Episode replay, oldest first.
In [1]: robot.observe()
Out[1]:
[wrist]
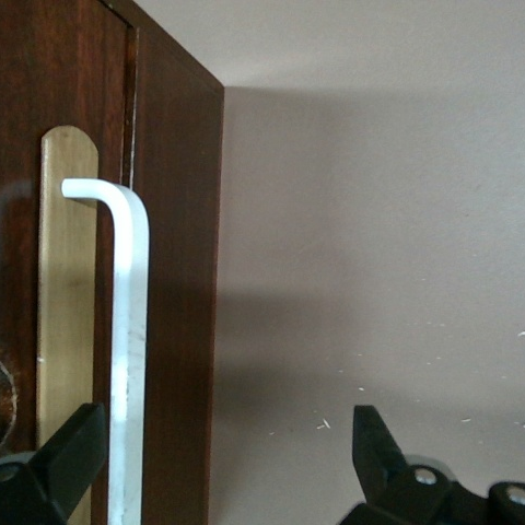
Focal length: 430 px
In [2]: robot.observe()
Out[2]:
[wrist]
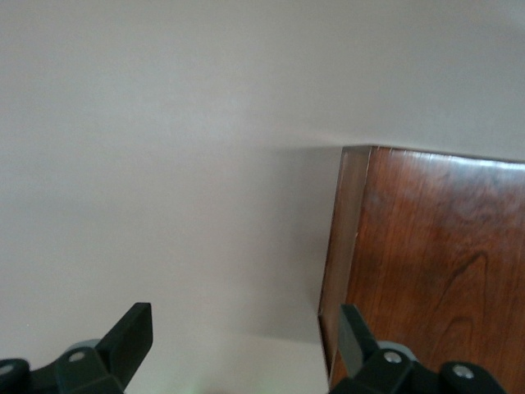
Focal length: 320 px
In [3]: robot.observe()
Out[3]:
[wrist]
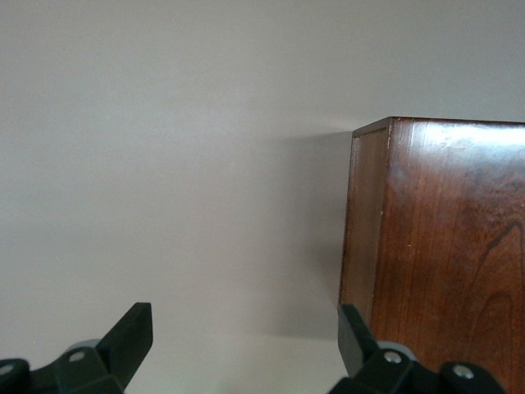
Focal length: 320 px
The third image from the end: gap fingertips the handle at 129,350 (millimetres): 49
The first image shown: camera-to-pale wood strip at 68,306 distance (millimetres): 169
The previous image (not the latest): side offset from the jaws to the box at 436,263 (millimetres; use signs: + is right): 226
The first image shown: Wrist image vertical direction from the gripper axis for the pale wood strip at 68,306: up
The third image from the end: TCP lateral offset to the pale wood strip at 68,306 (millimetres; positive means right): -64
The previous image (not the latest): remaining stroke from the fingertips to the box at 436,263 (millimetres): 234
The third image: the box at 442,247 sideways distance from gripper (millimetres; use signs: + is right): 224
